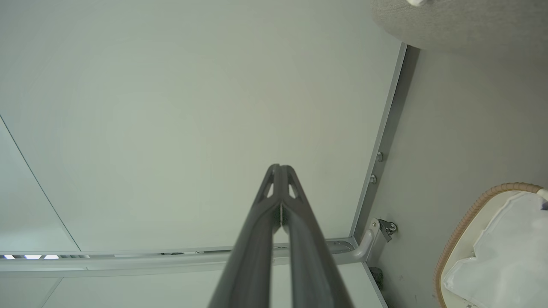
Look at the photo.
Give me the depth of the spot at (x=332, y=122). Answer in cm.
67.6
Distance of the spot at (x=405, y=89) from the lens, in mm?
674
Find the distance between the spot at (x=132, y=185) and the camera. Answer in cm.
71.9
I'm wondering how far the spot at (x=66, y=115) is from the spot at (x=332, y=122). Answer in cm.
80.3
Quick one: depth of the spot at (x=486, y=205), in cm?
30.8
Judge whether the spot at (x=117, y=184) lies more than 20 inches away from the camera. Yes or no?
Yes.
